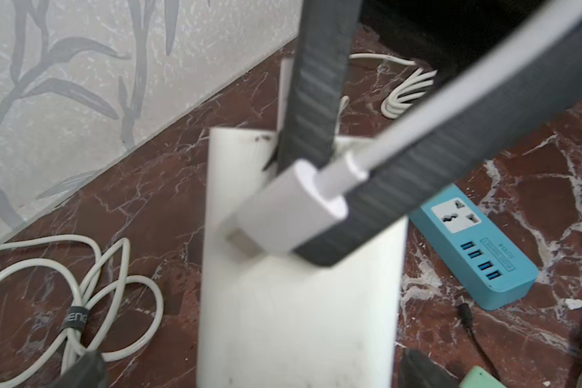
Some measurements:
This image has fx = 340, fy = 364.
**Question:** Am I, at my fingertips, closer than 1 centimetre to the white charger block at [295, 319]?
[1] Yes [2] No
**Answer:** [2] No

